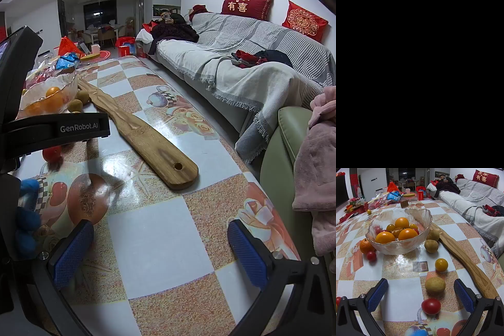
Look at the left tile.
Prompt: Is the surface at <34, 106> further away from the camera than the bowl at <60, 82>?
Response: No

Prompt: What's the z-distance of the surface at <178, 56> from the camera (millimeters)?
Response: Looks like 1130 millimeters.

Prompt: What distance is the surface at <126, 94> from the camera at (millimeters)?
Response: 229 millimeters.

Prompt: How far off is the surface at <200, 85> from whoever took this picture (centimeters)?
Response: It's roughly 98.2 centimeters from the lens.

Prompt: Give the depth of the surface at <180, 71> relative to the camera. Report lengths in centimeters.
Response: Roughly 115.7 centimeters from the viewpoint.

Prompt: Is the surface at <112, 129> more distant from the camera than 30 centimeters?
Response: No

